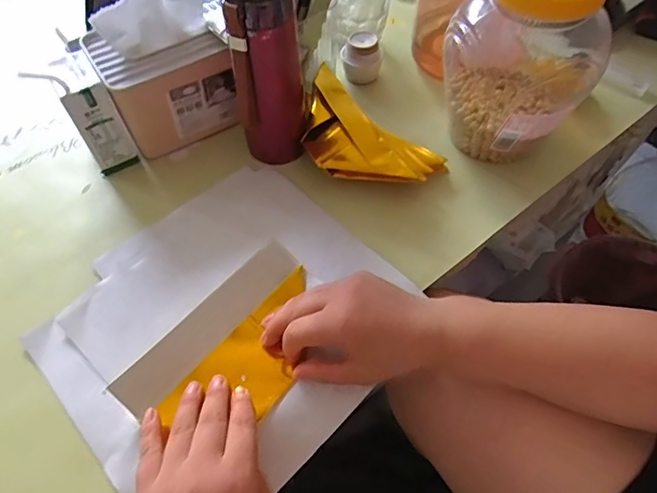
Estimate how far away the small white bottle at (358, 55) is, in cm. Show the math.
Opposite edges: (360, 31), (360, 85)
Physical span ~ 6.7 cm
Span in the image = 85 - 31 = 54 px
Focal length ~ 470 px
Distance from the camera = focal length * physical span / span in the image = 470 * 6.7 / 54 = 58.3 cm
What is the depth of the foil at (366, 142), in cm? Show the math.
Opposite edges: (319, 67), (446, 168)
Physical span ~ 17.1 cm
Span in the image = sqrt((446 - 319)**2 + (168 - 67)**2) = 162 px
Distance from the camera = focal length * physical span / span in the image = 470 * 17.1 / 162 = 49.6 cm
